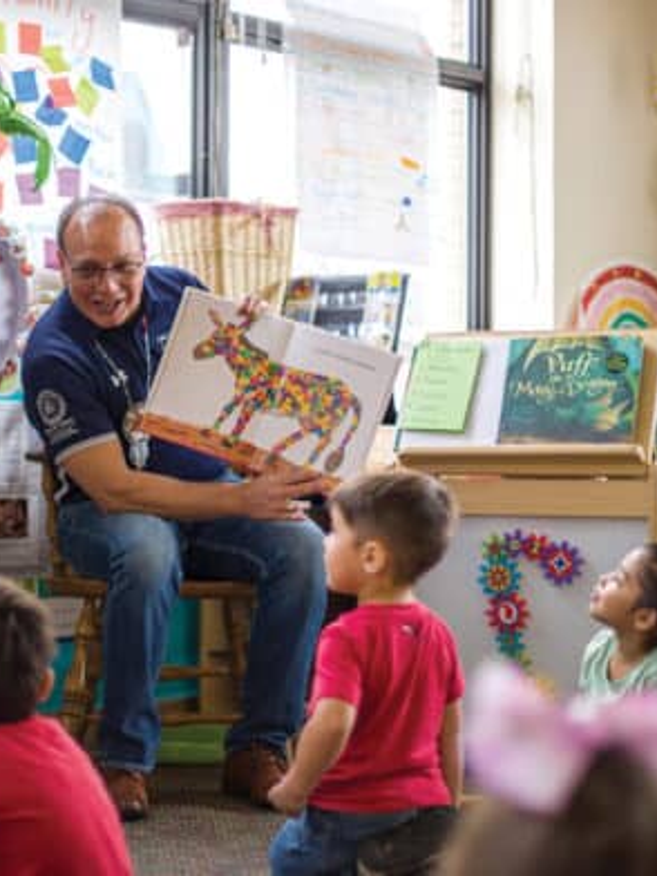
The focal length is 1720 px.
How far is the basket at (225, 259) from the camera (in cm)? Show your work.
Edges: (153, 248), (295, 248)
Physical size ≈ 30.5 cm
Size in pixels = 295 - 153 = 142 px
Distance from the camera = focal length × physical size / size in pixels = 1720 × 30.5 / 142 = 369.4 cm
